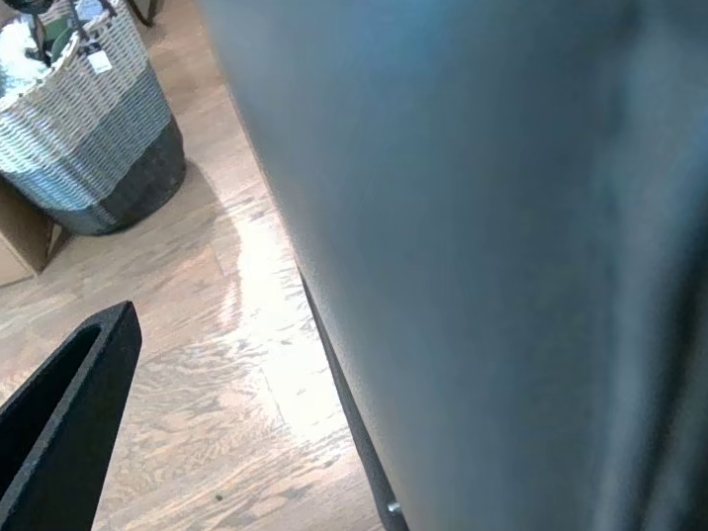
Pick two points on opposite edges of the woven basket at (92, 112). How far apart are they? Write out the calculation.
Actual span ≈ 37.0 cm
Edges: (6, 177), (152, 69)
Span in pixels = √((152 - 6)² + (177 - 69)²) = 182 px
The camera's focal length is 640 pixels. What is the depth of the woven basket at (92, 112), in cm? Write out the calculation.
Depth = focal length × actual span / span in pixels = 640 × 37.0 / 182 = 130.1 cm
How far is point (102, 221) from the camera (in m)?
1.367
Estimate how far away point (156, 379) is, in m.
1.095
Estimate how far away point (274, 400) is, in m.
0.993
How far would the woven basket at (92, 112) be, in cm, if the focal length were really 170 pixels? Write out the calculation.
Depth = focal length × actual span / span in pixels = 170 × 37.0 / 182 = 34.6 cm
